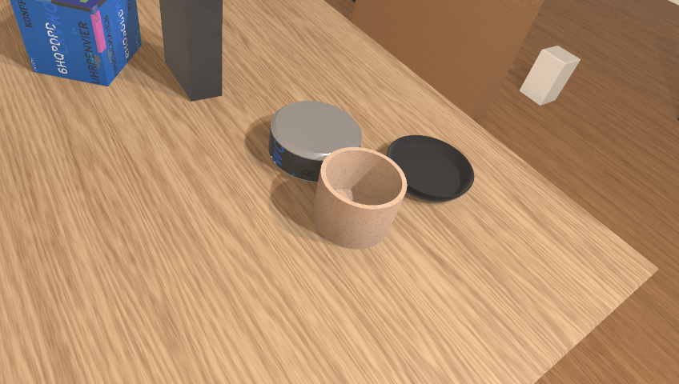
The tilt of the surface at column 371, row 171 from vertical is 1°.
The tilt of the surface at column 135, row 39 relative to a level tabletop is 90°.
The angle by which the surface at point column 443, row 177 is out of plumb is 90°.
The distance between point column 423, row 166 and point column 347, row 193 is 9 cm.
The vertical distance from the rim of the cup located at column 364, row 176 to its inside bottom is 5 cm.
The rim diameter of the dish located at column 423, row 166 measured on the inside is 8 cm.
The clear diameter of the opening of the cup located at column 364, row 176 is 6 cm.
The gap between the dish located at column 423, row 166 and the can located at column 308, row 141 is 3 cm.
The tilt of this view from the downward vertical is 46°.
